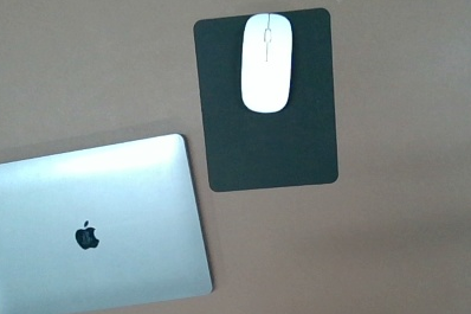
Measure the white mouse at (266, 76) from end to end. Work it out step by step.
True span ≈ 11.1 cm
Edge pixels: (266, 13), (266, 113)
Span in pixels = 113 − 13 = 100 px
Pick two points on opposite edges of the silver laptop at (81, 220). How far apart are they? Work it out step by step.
True span ≈ 21.1 cm
Edge pixels: (70, 153), (97, 309)
Span in pixels = √((97 − 70)² + (309 − 153)²) = 158 px
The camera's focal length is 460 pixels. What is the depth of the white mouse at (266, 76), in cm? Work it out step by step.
Distance from the camera = focal length × true span / span in pixels = 460 × 11.1 / 100 = 51.1 cm
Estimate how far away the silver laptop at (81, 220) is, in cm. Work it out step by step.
Distance from the camera = focal length × true span / span in pixels = 460 × 21.1 / 158 = 61.4 cm
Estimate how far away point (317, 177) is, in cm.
58.5
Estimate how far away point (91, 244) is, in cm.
60.2
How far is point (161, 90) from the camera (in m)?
0.57
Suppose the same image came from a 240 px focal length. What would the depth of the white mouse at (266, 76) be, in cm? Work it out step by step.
Distance from the camera = focal length × true span / span in pixels = 240 × 11.1 / 100 = 26.6 cm
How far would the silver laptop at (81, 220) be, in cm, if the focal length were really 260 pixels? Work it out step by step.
Distance from the camera = focal length × true span / span in pixels = 260 × 21.1 / 158 = 34.7 cm
